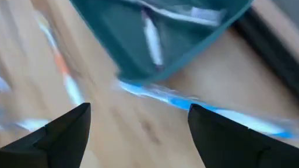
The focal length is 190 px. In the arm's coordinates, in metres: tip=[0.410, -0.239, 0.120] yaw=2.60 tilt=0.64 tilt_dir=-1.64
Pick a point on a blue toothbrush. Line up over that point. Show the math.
Blue toothbrush: at (181, 101)
Where the gripper would land: (164, 114)
Error right in the picture ≈ 0.019 m
Error up in the picture ≈ 0.015 m
Picture right, in the arm's axes = (cos(yaw), sin(yaw)) = (cos(2.60), sin(2.60)) = (-0.857, 0.516)
Picture up, in the arm's axes = (-sin(yaw), cos(yaw)) = (-0.516, -0.857)
Move = error right · picture right + error up · picture up = 0.019 · (-0.857, 0.516) + 0.015 · (-0.516, -0.857) = (-0.024, -0.003) m
Goal = tip + move = (0.410, -0.239) + (-0.024, -0.003) = (0.386, -0.242) m
Distance to move = √((-0.024)² + (-0.003)²) = 0.024 m
Lined up before moving (within 0.02 m)? 0.024 ≥ 0.02, so no
